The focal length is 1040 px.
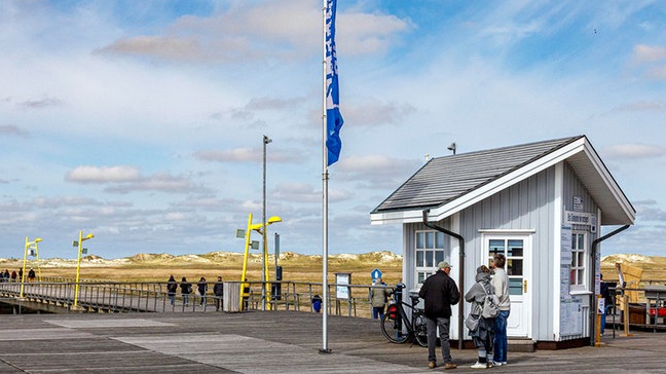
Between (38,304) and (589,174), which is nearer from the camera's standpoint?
(589,174)

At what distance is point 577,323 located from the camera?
20.4 m

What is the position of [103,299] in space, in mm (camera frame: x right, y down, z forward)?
(-9852, 4827, 44148)

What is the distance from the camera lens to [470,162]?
858 inches

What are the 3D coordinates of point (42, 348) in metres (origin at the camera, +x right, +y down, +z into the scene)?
(-5.39, 3.01, 19.06)

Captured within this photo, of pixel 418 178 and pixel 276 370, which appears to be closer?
pixel 276 370

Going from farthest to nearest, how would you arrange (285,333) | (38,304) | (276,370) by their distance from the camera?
1. (38,304)
2. (285,333)
3. (276,370)

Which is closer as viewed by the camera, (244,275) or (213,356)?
(213,356)

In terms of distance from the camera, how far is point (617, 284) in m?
28.5

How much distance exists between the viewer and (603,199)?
21611 mm

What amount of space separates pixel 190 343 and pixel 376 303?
380 cm

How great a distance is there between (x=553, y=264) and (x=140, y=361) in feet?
25.9

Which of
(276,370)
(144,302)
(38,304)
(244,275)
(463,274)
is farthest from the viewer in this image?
(38,304)

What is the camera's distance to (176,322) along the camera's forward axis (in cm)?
2740

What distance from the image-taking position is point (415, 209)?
19879mm

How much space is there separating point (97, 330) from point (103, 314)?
23.0 feet

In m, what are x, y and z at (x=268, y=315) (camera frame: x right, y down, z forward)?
(-1.85, 3.71, 29.73)

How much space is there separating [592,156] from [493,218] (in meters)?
2.41

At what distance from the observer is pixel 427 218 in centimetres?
1938

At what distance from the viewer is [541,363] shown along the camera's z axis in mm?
17364

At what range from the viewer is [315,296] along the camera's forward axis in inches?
1334

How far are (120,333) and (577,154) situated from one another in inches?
422

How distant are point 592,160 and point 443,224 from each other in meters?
3.26
